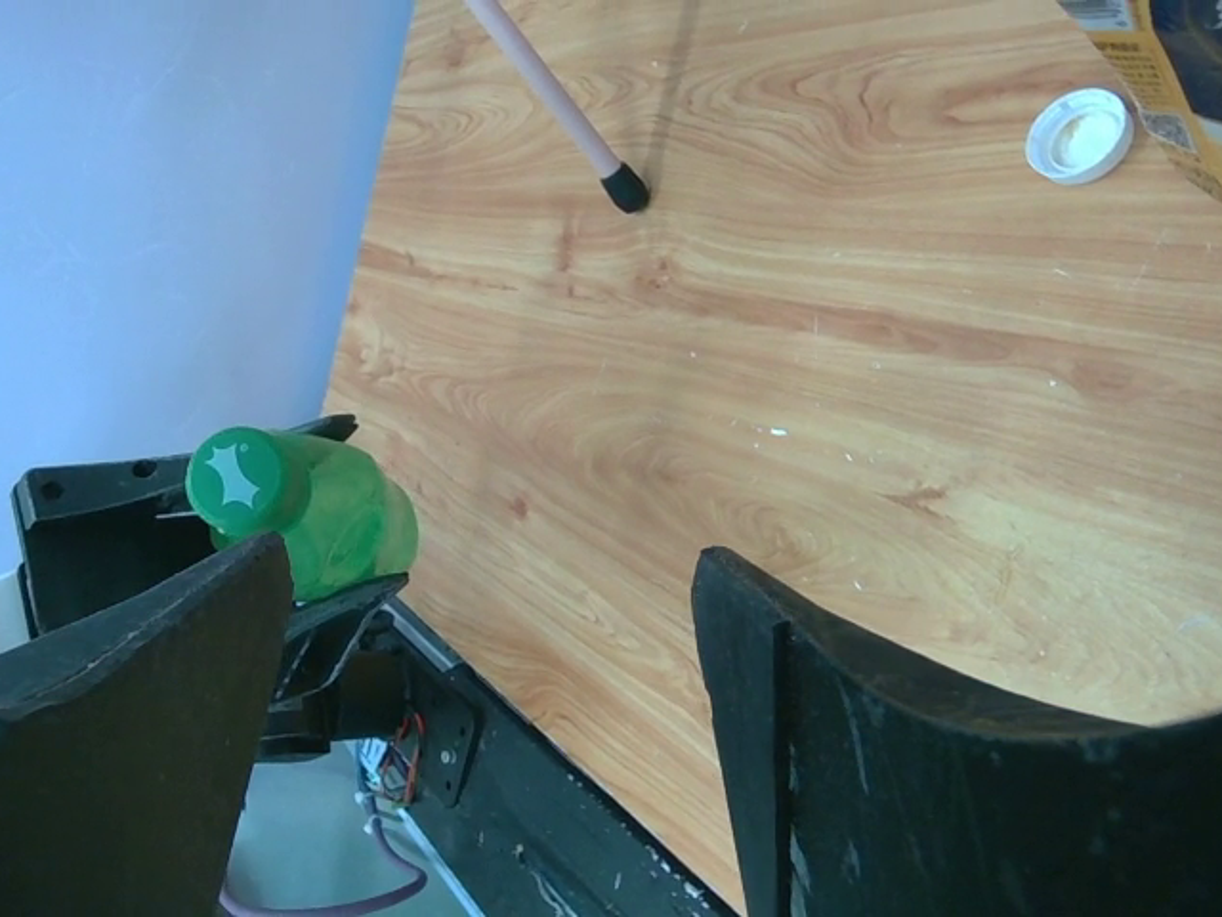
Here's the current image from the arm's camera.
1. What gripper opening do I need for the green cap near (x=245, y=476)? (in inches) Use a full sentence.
For the green cap near (x=245, y=476), the width is 1.3 inches.
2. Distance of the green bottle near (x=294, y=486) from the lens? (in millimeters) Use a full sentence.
Seen from the camera, the green bottle near (x=294, y=486) lies at a depth of 230 millimeters.
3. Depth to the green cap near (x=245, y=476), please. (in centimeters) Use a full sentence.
The distance between the lens and the green cap near (x=245, y=476) is 22.5 centimeters.
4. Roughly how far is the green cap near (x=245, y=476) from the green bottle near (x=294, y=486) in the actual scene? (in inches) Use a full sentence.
The green cap near (x=245, y=476) and the green bottle near (x=294, y=486) are 0.5 inches apart.
